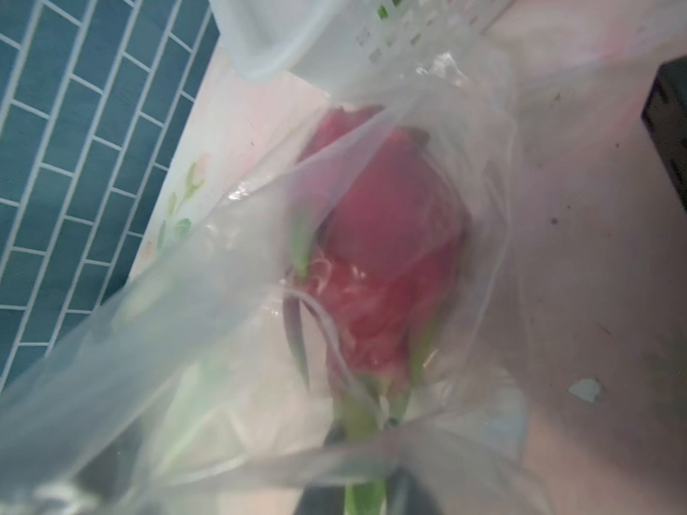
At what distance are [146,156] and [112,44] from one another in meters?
0.144

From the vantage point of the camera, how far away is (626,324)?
117 millimetres

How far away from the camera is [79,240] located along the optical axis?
0.494 metres

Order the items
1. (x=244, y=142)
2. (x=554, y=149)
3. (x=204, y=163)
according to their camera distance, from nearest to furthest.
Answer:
(x=554, y=149)
(x=244, y=142)
(x=204, y=163)

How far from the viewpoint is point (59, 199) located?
0.462 metres

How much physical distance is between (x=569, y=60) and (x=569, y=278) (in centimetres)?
11.2

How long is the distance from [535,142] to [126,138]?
575mm

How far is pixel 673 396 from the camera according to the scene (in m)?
0.104

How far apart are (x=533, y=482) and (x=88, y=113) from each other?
2.082ft

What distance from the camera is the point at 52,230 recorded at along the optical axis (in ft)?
1.536

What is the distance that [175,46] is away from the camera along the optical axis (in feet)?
1.608

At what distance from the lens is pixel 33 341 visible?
50.2 cm

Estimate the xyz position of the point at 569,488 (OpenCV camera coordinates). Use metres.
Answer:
(0.097, 0.092, 0.116)

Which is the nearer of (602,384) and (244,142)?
(602,384)

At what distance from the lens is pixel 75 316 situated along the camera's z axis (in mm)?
527

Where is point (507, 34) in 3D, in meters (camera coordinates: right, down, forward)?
(0.102, -0.128, 0.178)

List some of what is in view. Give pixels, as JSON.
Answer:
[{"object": "dragon fruit", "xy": [388, 233]}]

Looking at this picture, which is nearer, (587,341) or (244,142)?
(587,341)
